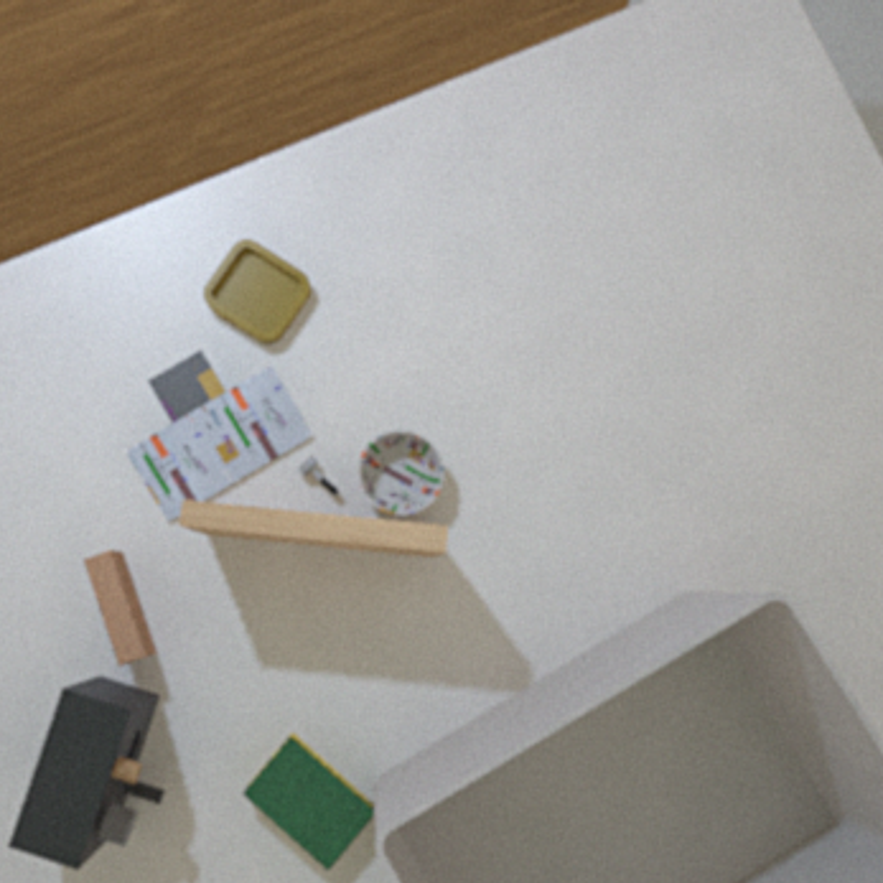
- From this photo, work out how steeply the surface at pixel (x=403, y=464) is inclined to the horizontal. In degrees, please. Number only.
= 1
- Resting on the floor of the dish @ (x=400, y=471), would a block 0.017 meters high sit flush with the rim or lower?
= yes
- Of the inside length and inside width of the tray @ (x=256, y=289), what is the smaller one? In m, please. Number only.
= 0.060
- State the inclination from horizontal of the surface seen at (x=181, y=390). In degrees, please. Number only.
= 0
